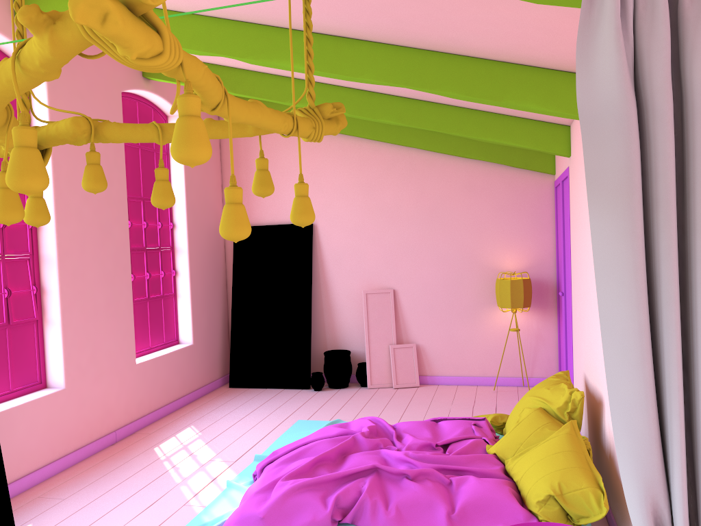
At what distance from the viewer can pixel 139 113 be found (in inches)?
279

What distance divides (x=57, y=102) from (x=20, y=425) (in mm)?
2821

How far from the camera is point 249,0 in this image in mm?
3953

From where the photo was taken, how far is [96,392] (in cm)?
586

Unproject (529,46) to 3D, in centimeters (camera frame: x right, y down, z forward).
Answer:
(108, -134, 365)

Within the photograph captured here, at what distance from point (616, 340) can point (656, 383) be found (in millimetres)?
184

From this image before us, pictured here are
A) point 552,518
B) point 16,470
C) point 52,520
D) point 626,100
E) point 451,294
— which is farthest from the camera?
point 451,294

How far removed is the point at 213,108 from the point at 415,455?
296 centimetres

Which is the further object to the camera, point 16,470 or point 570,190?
point 570,190

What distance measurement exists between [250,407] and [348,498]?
371cm

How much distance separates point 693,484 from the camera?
76.2 inches

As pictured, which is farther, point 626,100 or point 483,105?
point 483,105

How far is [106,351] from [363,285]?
3.43m

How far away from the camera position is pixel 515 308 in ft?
24.2

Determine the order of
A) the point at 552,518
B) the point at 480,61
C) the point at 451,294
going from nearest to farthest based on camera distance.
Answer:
the point at 552,518 < the point at 480,61 < the point at 451,294

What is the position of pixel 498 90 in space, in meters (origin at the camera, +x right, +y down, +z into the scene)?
(1.00, -1.21, 4.10)

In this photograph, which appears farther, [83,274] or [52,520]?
[83,274]

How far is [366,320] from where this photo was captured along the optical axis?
26.2 feet

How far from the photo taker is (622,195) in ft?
6.14

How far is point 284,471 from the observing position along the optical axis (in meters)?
4.33

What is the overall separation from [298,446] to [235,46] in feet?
10.3

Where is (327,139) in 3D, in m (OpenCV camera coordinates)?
(-0.31, -1.76, 8.20)

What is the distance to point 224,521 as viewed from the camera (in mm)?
4146
